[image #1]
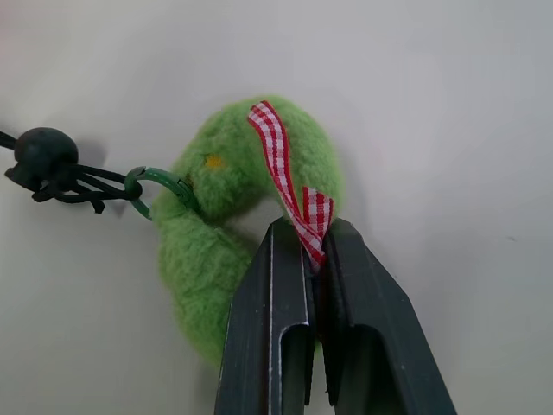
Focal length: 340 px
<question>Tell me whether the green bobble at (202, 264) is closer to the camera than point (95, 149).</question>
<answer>Yes.</answer>
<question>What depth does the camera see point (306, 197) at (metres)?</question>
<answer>Close to 0.082 meters.</answer>
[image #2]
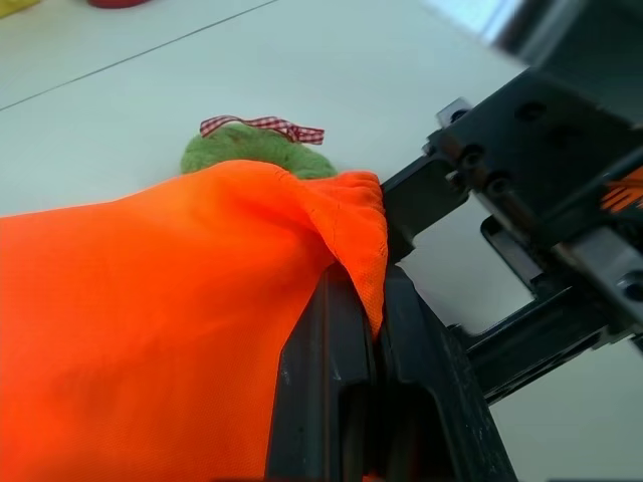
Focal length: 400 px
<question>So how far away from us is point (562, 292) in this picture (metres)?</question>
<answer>That's 0.085 meters.</answer>
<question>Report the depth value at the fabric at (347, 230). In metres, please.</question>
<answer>Looks like 0.085 meters.</answer>
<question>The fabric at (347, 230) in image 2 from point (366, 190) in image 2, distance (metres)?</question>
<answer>That's roughly 0.022 meters.</answer>
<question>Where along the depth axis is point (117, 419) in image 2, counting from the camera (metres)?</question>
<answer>That's 0.092 meters.</answer>
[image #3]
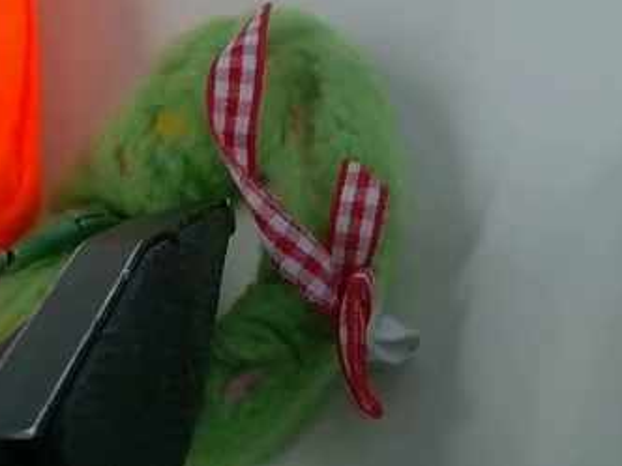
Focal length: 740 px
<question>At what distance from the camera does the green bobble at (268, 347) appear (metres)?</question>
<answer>The green bobble at (268, 347) sits about 0.101 meters away.</answer>
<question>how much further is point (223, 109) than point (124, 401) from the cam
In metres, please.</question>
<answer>That's about 0.028 meters.</answer>
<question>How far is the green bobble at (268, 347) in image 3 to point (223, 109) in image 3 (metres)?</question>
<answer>Looks like 0.032 meters.</answer>
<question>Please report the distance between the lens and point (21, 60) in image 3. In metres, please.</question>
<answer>About 0.128 meters from the camera.</answer>
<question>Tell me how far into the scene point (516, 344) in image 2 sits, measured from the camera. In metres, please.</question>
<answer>Close to 0.084 meters.</answer>
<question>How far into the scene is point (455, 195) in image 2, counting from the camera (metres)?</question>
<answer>The camera is 0.120 meters from point (455, 195) in image 2.</answer>
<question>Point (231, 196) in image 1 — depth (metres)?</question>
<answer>0.099 meters from the camera.</answer>
